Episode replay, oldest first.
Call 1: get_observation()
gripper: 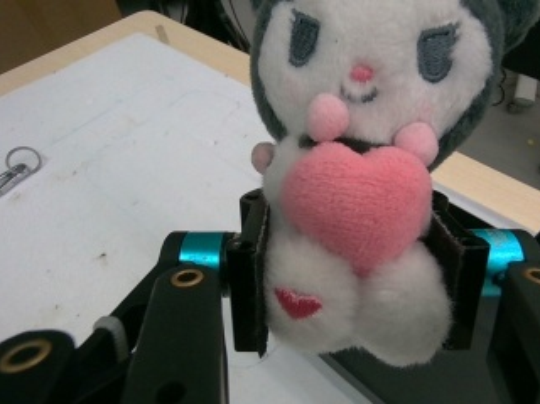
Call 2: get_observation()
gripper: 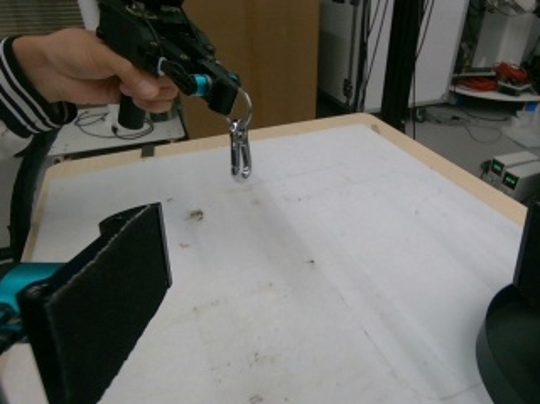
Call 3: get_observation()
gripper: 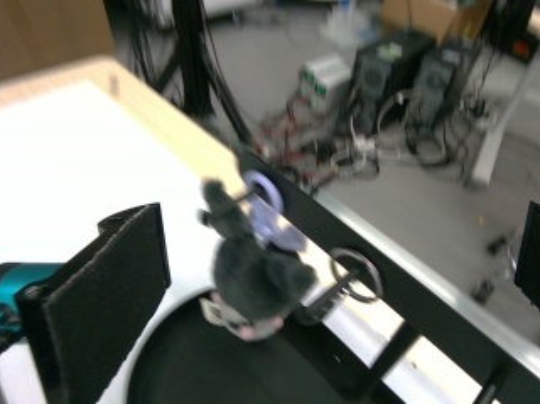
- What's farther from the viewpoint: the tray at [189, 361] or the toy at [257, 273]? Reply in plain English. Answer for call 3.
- Farther: the tray
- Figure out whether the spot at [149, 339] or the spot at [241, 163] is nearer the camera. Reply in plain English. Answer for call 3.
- Going with the spot at [241, 163].
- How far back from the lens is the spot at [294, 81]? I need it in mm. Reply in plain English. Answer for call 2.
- It's about 2011 mm away.
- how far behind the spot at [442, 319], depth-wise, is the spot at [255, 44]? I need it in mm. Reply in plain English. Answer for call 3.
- About 2035 mm further away.
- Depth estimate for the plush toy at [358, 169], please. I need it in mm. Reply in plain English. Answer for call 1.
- The plush toy at [358, 169] sits about 73 mm away.
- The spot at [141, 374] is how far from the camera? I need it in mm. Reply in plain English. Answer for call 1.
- Roughly 50 mm.
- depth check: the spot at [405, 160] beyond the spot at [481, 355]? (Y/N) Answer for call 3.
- Y
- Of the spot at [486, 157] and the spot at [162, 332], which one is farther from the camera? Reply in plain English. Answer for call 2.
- The more distant is the spot at [486, 157].
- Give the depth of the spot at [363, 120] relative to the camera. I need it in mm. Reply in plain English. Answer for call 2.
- Approximately 740 mm.
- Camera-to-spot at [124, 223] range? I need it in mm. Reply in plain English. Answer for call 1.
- Its depth is about 344 mm.
